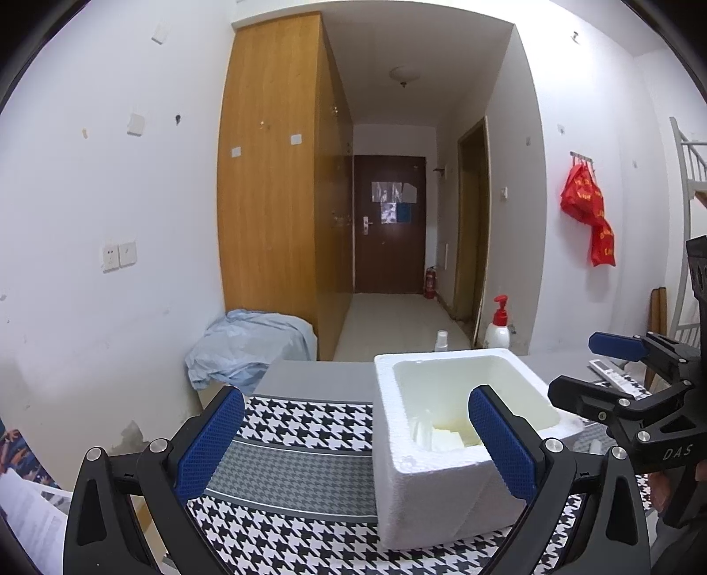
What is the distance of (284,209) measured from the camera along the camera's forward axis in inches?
53.06

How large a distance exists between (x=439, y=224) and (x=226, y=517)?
388.1 cm

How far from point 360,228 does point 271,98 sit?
2694 mm

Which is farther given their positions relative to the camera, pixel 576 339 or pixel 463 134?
pixel 463 134

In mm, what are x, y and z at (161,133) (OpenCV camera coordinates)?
(-846, -758, 774)

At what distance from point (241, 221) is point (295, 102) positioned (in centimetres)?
74.3

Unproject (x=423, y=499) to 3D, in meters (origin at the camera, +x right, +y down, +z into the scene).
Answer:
(0.050, 0.143, 0.162)

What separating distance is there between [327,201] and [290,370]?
139.2cm

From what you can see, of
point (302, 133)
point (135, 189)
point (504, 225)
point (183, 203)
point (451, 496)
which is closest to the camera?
point (451, 496)

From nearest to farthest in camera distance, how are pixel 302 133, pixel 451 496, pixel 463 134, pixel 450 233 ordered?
pixel 451 496 → pixel 302 133 → pixel 463 134 → pixel 450 233

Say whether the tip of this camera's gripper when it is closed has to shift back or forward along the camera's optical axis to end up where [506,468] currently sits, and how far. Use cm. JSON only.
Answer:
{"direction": "back", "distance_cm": 6.0}

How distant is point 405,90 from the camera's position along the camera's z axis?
217.7 cm

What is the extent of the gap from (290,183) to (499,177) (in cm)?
149.5

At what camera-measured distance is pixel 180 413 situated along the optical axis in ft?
3.39

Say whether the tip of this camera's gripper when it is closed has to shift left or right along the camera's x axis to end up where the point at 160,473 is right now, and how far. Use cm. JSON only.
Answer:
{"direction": "left", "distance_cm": 5.3}

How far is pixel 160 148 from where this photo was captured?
0.80m

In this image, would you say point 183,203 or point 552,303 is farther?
point 552,303

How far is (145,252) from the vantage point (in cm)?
84.1

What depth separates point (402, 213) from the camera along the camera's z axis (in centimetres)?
368.1

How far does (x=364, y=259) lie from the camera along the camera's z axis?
3914mm

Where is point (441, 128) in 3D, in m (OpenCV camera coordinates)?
(1.166, -2.439, 2.982)

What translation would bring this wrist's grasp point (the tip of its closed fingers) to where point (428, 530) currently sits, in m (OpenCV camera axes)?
(0.068, 0.171, 0.053)

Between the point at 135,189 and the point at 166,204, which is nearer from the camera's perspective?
the point at 135,189

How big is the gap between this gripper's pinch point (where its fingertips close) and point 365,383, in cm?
42.4

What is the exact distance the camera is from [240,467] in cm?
31.4

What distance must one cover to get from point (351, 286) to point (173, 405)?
269.8 cm

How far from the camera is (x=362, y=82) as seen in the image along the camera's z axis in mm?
2055
